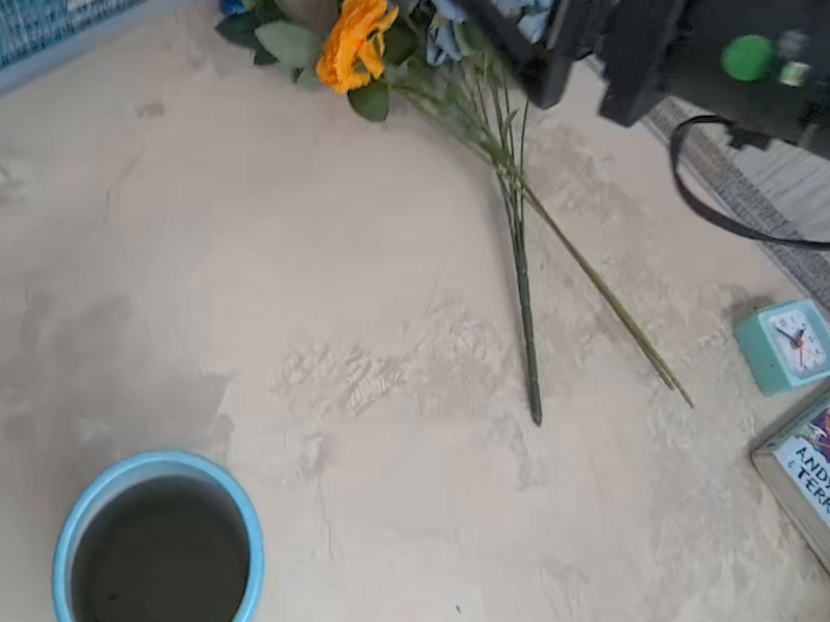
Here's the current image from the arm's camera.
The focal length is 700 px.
Prompt: Nudge the teal clock a little leftward in the picture: are the orange flower at <349, 67> and the teal clock then further apart or closer together?
a. further apart b. closer together
Response: b. closer together

Prompt: On a centred gripper, which side is a bumper pad against the teal clock least needed, left or right?
a. right b. left
Response: b. left

